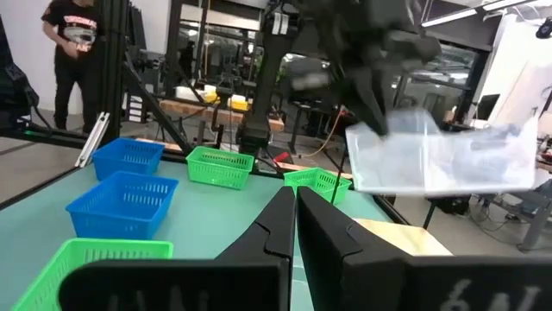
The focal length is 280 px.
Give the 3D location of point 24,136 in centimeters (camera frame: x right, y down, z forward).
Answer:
(-64.5, -4.9, 71.7)

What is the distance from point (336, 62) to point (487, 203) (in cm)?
415.4

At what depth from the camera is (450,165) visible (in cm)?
27.4

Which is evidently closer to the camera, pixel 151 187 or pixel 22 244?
pixel 22 244

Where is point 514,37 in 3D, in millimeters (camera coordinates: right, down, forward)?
(3670, -1789, 4241)

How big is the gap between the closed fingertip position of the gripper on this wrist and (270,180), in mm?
644

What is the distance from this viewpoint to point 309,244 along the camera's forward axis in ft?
0.280

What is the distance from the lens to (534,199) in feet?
8.258

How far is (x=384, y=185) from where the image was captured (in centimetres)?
29.9

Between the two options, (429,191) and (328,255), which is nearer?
(328,255)

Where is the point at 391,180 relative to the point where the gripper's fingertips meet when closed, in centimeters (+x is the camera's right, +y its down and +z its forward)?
(11.2, 0.9, 18.5)

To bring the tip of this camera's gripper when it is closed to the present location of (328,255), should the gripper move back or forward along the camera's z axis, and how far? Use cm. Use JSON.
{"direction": "back", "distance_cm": 4.0}

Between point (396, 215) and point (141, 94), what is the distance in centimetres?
73.1

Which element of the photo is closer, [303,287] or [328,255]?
[328,255]

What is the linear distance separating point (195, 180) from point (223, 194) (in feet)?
0.281

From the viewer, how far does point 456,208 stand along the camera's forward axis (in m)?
3.273

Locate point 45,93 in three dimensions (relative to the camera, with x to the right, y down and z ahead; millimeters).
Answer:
(-2786, -744, 3379)

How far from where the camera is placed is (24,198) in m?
0.457

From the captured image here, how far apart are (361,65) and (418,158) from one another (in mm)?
110

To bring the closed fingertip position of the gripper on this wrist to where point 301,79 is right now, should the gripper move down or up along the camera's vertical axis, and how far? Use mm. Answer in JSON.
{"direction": "up", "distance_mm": 99}

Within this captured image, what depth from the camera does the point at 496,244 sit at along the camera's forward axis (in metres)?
2.658

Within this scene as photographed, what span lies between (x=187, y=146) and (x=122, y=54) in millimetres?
280

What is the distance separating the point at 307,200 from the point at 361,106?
0.750 ft

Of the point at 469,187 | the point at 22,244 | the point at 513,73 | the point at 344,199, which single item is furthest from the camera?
the point at 513,73

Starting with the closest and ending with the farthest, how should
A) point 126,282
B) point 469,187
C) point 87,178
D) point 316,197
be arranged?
1. point 126,282
2. point 316,197
3. point 469,187
4. point 87,178

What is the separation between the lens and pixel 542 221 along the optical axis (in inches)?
97.83

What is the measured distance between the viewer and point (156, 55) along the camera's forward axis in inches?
97.32
